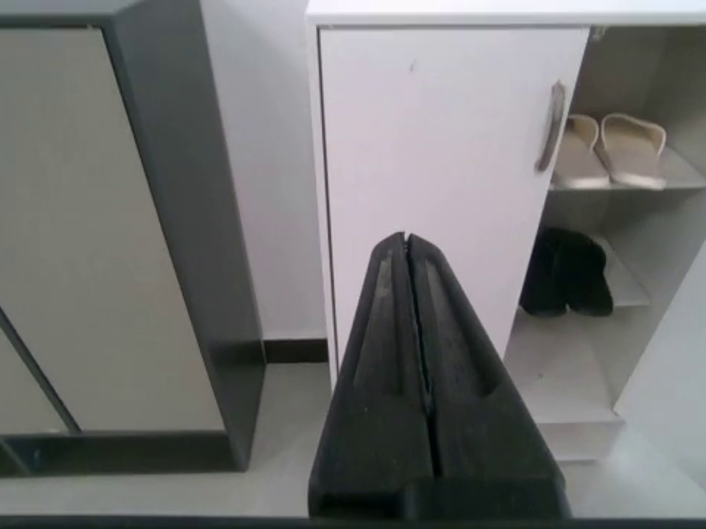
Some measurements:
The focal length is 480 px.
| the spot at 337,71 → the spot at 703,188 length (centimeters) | 48.6 |
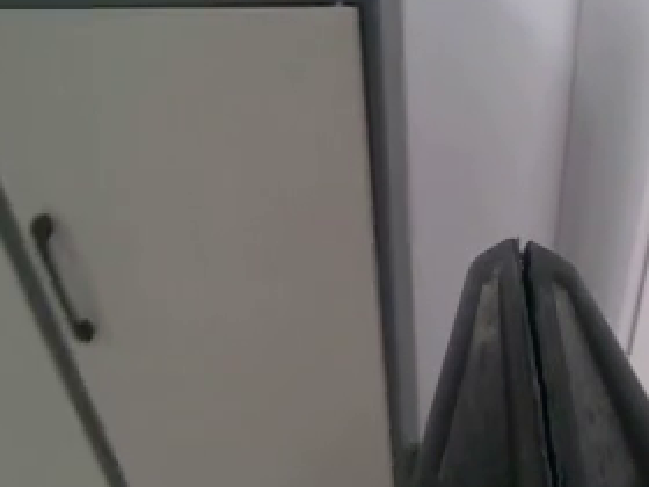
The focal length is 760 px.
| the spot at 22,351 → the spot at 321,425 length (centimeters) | 22.1 |
